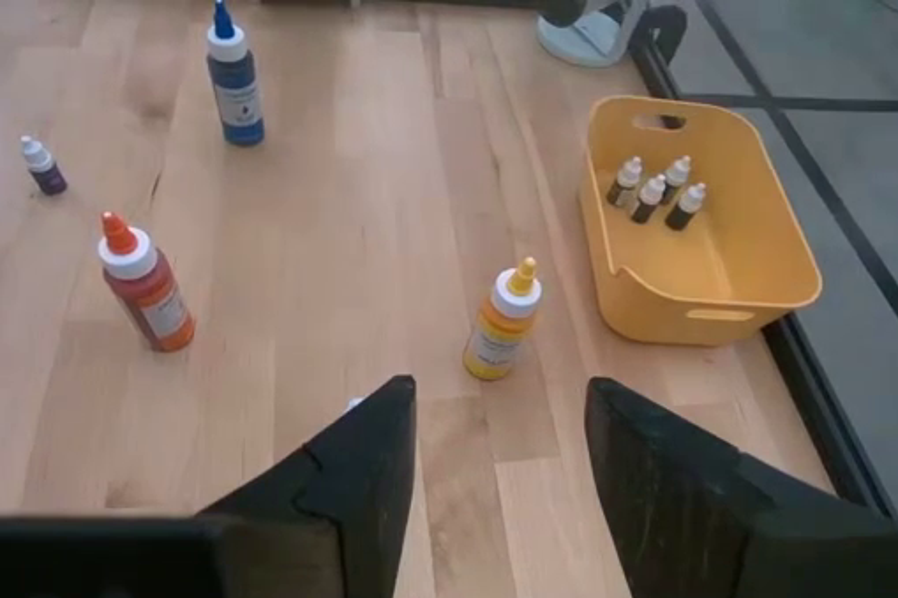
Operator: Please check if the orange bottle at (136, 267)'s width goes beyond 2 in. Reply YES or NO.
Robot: NO.
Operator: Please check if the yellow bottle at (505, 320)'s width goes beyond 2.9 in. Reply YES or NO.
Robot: NO.
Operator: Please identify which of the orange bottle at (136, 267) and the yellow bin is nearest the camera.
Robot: The orange bottle.
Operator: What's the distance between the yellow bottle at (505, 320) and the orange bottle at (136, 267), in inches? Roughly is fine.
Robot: 8 in.
